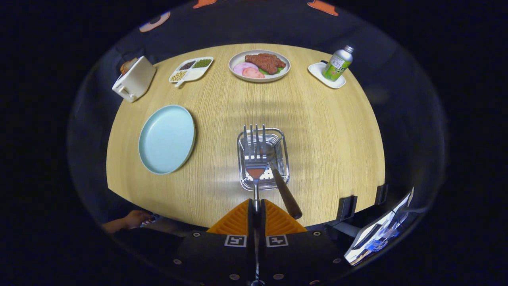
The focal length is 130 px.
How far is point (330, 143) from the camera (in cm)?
30.3
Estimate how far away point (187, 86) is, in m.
0.339
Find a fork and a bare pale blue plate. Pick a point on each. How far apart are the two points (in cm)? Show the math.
Fork: pixel (256, 165), depth ≈ 14.7 cm
Bare pale blue plate: pixel (168, 131), depth ≈ 29.9 cm
Gap across the image ≈ 25.7 cm
Depth gap = 29.9 − 14.7 = 15.2 cm
Total distance = √(gap across the image² + depth gap²) = √(25.7² + 15.2²) = 29.9 cm
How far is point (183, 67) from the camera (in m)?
0.353
